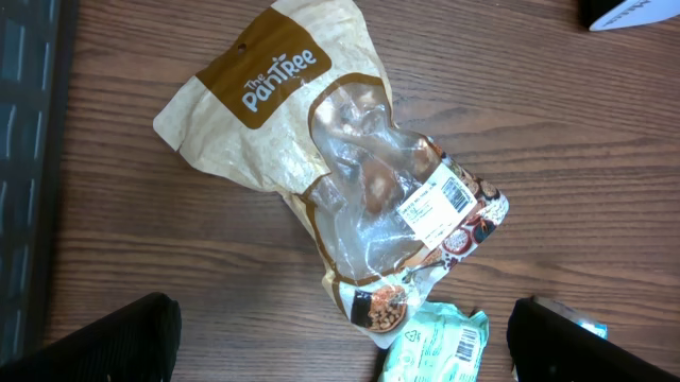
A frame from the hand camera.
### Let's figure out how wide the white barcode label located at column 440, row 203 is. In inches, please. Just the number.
1.9

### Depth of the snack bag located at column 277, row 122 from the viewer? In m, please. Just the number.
0.199

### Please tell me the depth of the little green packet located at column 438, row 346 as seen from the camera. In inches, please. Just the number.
10.2

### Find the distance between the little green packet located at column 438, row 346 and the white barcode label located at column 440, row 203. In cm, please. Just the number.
11.2

